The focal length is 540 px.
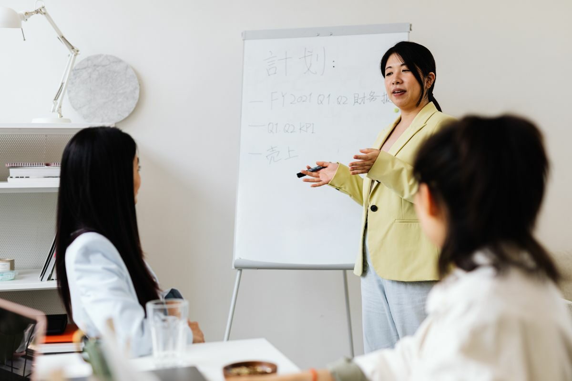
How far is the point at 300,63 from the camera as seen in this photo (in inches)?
95.7

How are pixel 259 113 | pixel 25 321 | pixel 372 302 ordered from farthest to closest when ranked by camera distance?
pixel 259 113 > pixel 372 302 > pixel 25 321

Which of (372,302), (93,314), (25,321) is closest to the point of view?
(25,321)

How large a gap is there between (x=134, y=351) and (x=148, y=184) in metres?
1.66

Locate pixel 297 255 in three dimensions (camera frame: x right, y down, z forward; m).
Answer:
(0.05, 0.28, 2.34)

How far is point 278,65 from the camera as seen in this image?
96.0 inches

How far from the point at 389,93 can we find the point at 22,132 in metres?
1.66

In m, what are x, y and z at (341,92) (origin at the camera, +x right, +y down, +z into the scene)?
(0.24, -0.44, 2.39)

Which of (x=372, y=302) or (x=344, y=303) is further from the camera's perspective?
(x=344, y=303)

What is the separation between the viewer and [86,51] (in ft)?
8.72

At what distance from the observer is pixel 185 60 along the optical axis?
107 inches

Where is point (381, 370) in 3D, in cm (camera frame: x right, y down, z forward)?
(18, 33, 100)

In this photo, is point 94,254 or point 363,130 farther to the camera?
point 363,130

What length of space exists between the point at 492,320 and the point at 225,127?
2.16 meters

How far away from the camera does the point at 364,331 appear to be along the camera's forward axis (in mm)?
2076

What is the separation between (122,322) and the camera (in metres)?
1.13

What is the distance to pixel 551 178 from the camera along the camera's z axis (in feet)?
8.93

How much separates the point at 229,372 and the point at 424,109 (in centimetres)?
131

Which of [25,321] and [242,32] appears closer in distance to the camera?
[25,321]

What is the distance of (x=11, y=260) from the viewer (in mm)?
2379

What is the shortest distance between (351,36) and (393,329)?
128cm

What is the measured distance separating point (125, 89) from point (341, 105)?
3.54 ft

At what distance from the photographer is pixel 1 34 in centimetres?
262
